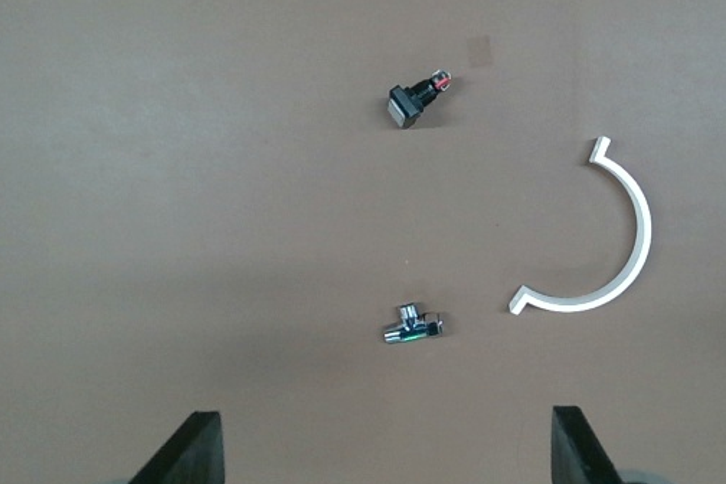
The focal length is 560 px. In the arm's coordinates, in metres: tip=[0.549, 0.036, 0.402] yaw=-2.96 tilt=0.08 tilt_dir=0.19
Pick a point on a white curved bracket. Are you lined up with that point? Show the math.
White curved bracket: at (525, 297)
Where the gripper would land: (447, 235)
Offset right in the image ≈ 0.077 m
Offset up in the image ≈ -0.061 m
Image right, in the arm's axes = (cos(yaw), sin(yaw)) = (cos(-2.96), sin(-2.96)) = (-0.984, -0.181)
Image up, in the arm's axes = (-sin(yaw), cos(yaw)) = (0.181, -0.984)
Move = offset right · image right + offset up · image up = 0.077 · (-0.984, -0.181) + (-0.061) · (0.181, -0.984) = (-0.087, 0.046) m
New position = tip + move = (0.549, 0.036) + (-0.087, 0.046) = (0.462, 0.082) m
Distance to move = √((-0.087)² + 0.046²) = 0.098 m
Lined up (within 0.02 m)? 0.098 ≥ 0.02, so no
